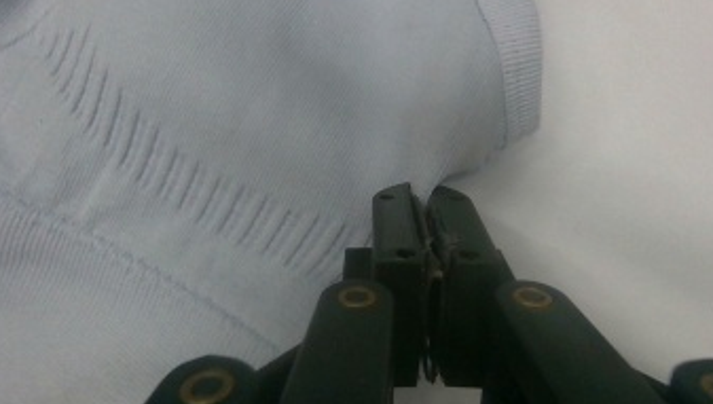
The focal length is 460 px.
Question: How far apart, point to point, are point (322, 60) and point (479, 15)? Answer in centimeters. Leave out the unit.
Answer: 5.5

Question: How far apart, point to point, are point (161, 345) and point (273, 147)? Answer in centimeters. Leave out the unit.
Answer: 7.1

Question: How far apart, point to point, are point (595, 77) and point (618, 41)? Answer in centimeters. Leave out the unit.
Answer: 1.5

